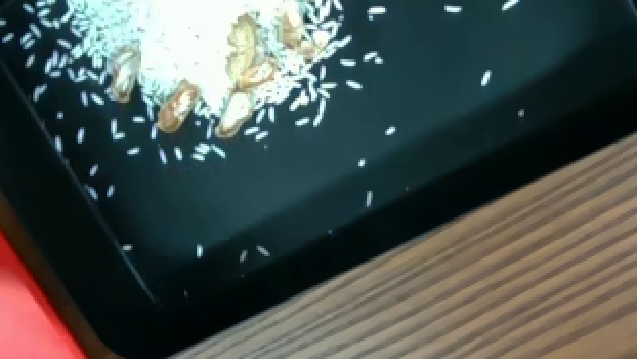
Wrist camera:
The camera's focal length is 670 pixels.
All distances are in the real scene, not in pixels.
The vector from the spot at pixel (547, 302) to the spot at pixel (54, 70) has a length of 25 cm.
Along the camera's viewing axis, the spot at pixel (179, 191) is 31 cm out.
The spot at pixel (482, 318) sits 30 cm from the camera.
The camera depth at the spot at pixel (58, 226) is 30 cm.
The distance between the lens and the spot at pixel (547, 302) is 30 cm.
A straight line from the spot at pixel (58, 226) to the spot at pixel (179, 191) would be 6 cm long.
